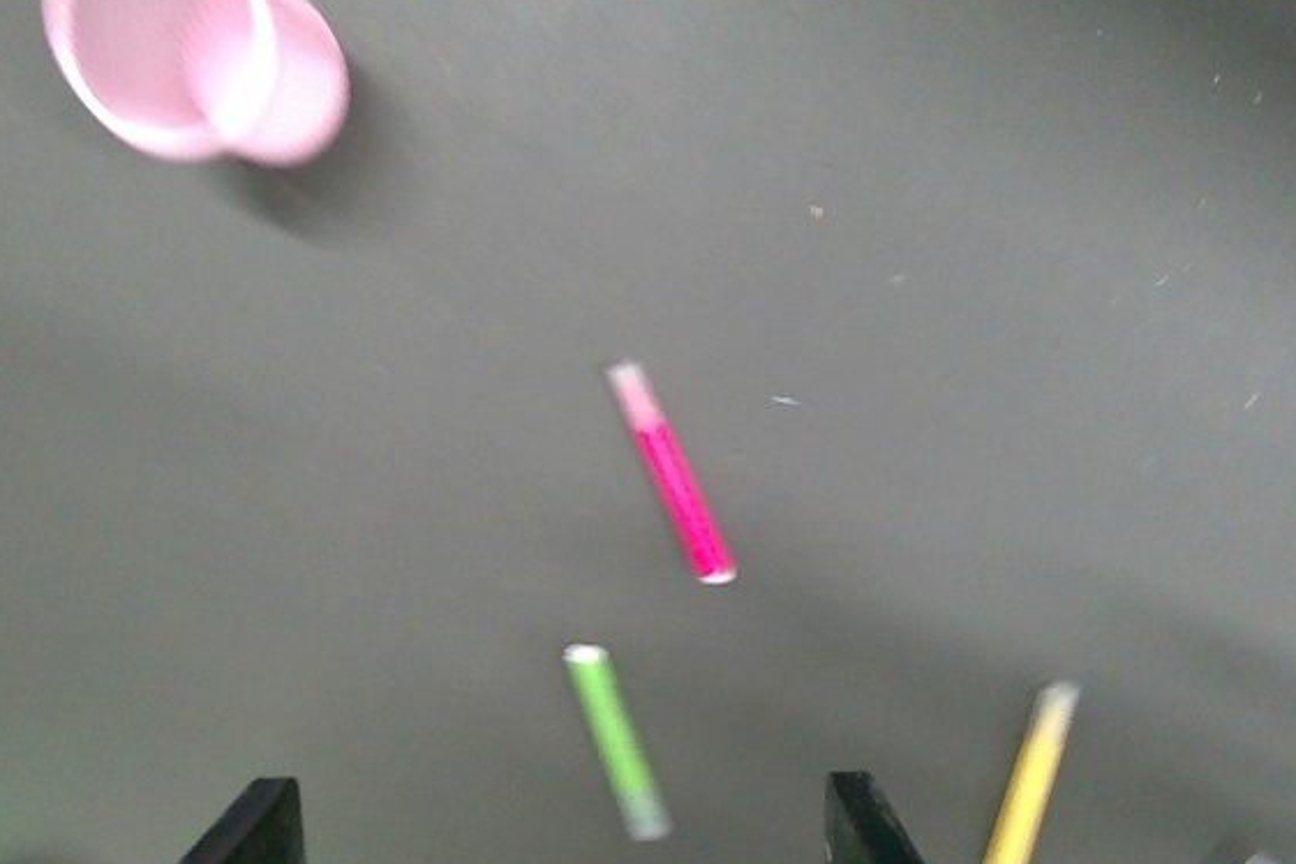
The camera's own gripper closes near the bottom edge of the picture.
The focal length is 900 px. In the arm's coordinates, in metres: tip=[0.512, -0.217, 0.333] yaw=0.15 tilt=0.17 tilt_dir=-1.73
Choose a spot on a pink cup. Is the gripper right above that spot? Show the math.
Pink cup: pixel (204, 58)
Spot straight below the gripper: (636, 454)
Offset right in the picture: about -0.209 m
Offset up in the picture: about 0.205 m
Picture right, in the arm's axes = (cos(yaw), sin(yaw)) = (cos(0.15), sin(0.15)) = (0.989, 0.149)
Picture up, in the arm's axes = (-sin(yaw), cos(yaw)) = (-0.149, 0.989)
Move = offset right * picture right + offset up * picture up = -0.209 * (0.989, 0.149) + 0.205 * (-0.149, 0.989) = (-0.237, 0.172) m
Goal = tip + move = (0.512, -0.217) + (-0.237, 0.172) = (0.275, -0.045) m
Length of the move = sqrt((-0.237)^2 + 0.172^2) = 0.293 m
Lined up (within 0.02 m)? 0.293 >= 0.02, so no
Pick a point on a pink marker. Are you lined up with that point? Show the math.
Pink marker: pixel (680, 490)
Spot straight below the gripper: (636, 454)
Offset right in the picture: about 0.024 m
Offset up in the picture: about -0.019 m
Picture right, in the arm's axes = (cos(yaw), sin(yaw)) = (cos(0.15), sin(0.15)) = (0.989, 0.149)
Picture up, in the arm's axes = (-sin(yaw), cos(yaw)) = (-0.149, 0.989)
Move = offset right * picture right + offset up * picture up = 0.024 * (0.989, 0.149) + (-0.019) * (-0.149, 0.989) = (0.027, -0.015) m
Goal = tip + move = (0.512, -0.217) + (0.027, -0.015) = (0.539, -0.232) m
Length of the move = sqrt(0.027^2 + (-0.015)^2) = 0.031 m
Lined up (within 0.02 m)? 0.031 >= 0.02, so no
